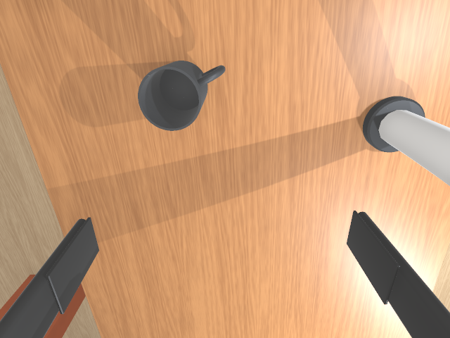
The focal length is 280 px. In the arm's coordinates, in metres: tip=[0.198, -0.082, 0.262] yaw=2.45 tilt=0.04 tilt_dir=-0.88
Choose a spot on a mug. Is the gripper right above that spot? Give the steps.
Mug: at (175, 94)
Where the gripper would land: (228, 91)
Error right in the image ≈ -0.085 m
Error up in the image ≈ -0.001 m
Image right, in the arm's axes = (cos(yaw), sin(yaw)) = (cos(2.45), sin(2.45)) = (-0.770, 0.638)
Image up, in the arm's axes = (-sin(yaw), cos(yaw)) = (-0.638, -0.770)
Move = error right × image right + error up × image up = -0.085 × (-0.770, 0.638) + (-0.001) × (-0.638, -0.770) = (0.066, -0.053) m
Goal = tip + move = (0.198, -0.082) + (0.066, -0.053) = (0.264, -0.135) m
Distance to move = √(0.066² + (-0.053)²) = 0.085 m
Lined up (within 0.02 m)? 0.085 ≥ 0.02, so no
